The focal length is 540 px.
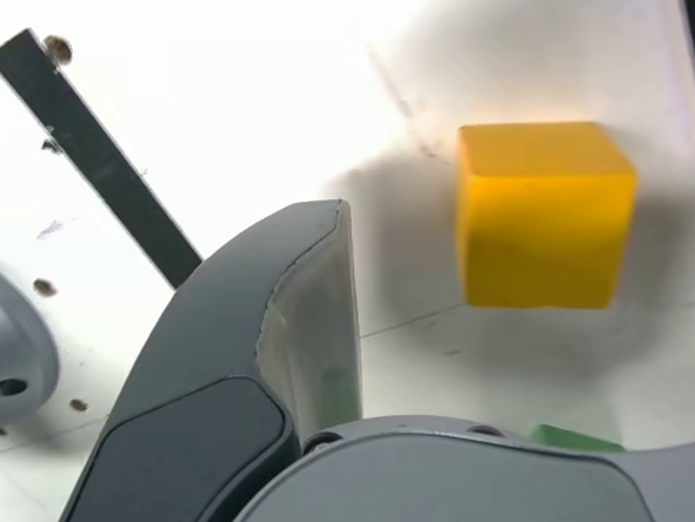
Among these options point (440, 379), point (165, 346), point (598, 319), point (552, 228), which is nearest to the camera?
point (165, 346)

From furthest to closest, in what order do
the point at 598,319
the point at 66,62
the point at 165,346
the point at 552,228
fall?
1. the point at 598,319
2. the point at 66,62
3. the point at 552,228
4. the point at 165,346

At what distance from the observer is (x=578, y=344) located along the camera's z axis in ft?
0.669

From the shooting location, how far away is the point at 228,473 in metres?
0.063

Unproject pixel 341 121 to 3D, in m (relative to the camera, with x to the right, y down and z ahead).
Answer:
(-0.002, -0.044, 0.169)

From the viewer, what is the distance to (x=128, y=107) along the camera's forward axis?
0.571 feet

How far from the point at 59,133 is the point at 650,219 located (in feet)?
0.656

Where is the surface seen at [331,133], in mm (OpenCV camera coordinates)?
(-5, -41, 171)

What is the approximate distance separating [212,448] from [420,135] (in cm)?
12.6

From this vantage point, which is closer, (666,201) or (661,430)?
(666,201)

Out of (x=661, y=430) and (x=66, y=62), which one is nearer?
(x=66, y=62)

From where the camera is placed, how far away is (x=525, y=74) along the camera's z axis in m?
0.155

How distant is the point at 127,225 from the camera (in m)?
0.199

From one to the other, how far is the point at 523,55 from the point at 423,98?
0.100 feet

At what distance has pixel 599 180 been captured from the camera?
5.02 inches

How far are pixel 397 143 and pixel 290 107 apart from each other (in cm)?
3.6

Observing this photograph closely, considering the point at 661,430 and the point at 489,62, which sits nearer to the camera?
the point at 489,62

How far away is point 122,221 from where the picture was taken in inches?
7.81

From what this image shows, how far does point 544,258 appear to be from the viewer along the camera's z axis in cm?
14.0

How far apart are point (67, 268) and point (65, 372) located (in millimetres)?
63

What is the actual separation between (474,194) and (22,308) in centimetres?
19.3

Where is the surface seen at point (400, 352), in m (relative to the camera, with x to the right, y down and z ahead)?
(0.021, 0.037, 0.216)

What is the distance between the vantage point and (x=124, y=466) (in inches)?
2.59
